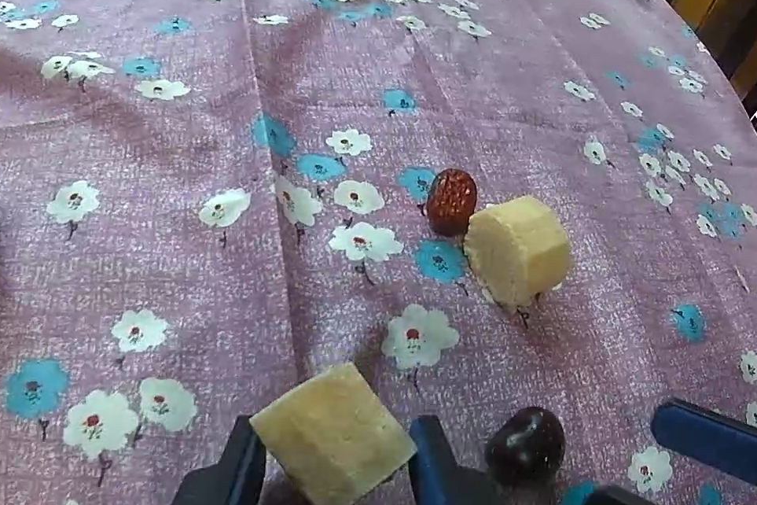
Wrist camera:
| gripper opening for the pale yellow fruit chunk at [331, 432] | 2.7 cm |
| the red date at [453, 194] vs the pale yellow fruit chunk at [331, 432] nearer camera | The pale yellow fruit chunk |
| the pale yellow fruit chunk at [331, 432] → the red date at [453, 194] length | 12.1 cm |
